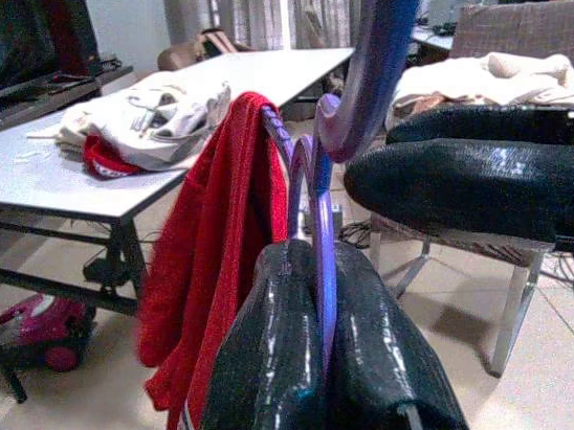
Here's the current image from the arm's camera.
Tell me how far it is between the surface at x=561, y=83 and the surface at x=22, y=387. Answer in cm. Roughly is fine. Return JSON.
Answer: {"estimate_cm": 155}
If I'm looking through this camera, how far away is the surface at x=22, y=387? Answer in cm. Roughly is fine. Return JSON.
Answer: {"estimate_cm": 116}
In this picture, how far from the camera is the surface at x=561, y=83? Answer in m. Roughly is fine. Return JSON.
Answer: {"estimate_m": 0.94}
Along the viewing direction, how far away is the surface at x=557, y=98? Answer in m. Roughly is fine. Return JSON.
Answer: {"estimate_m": 0.90}
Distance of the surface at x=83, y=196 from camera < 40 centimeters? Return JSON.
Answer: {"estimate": false}
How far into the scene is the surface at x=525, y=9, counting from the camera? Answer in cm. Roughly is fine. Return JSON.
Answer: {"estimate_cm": 116}
